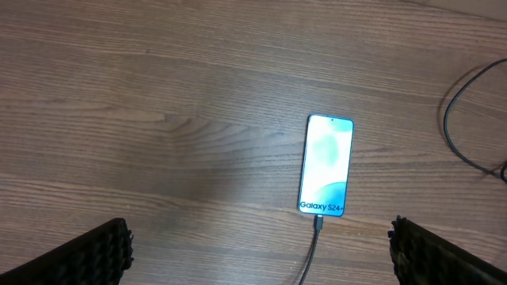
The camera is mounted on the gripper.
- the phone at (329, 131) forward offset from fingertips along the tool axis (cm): 30.8
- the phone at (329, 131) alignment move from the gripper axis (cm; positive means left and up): -12.1, -9.2
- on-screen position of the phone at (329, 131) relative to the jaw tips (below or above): above
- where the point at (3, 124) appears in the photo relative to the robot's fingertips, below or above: above
